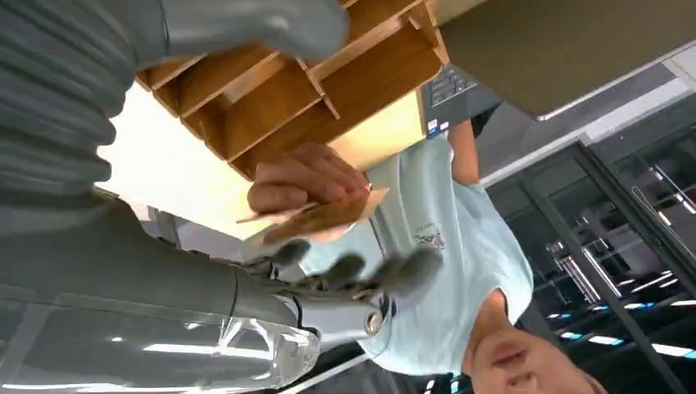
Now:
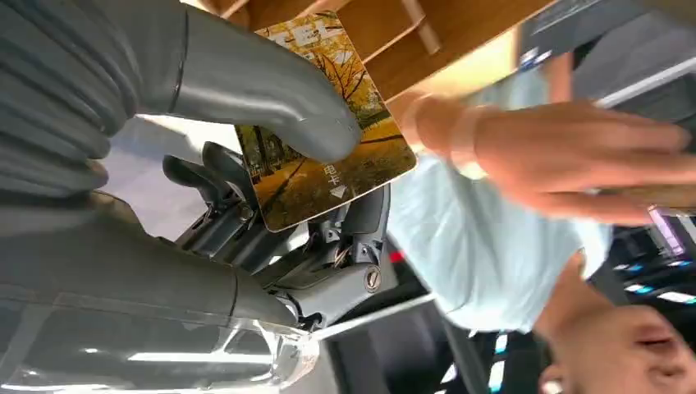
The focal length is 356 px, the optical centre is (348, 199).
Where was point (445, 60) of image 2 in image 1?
[350, 123]
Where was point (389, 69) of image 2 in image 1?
[303, 132]
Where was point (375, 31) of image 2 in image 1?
[288, 102]
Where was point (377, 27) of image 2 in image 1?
[289, 99]
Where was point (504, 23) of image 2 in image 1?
[389, 96]
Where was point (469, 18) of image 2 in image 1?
[363, 93]
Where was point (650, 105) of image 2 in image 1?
[552, 168]
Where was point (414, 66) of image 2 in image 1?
[324, 129]
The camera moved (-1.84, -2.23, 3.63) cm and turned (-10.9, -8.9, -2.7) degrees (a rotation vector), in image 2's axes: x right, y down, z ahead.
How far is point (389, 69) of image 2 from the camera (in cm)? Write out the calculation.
Same point in image 1: (303, 132)
Lens distortion: small
With the camera's turn undone = (303, 132) rotated by (10.9, 8.9, 2.7) degrees = (363, 58)
Parallax in x = 363 - 389 = -26 px
Pixels from centre = 363 - 348 = 15 px
Depth = (focal length · move right - pixels from centre · move ahead) / parallax = (356 · (-1.84) - 15 · 3.63) / (-26) = (-655.04 - 54.45) / (-26) = -709.49 / (-26) = 27.3 cm
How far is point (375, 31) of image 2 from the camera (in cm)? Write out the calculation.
Same point in image 1: (288, 102)
Lens distortion: small
With the camera's turn undone = (288, 102) rotated by (10.9, 8.9, 2.7) degrees = (348, 24)
Parallax in x = 348 - 375 = -27 px
Pixels from centre = 348 - 348 = 0 px
Depth = (focal length · move right - pixels from centre · move ahead) / parallax = (356 · (-1.84) - 0 · 3.63) / (-27) = (-655.04 - 0) / (-27) = -655.04 / (-27) = 24.3 cm
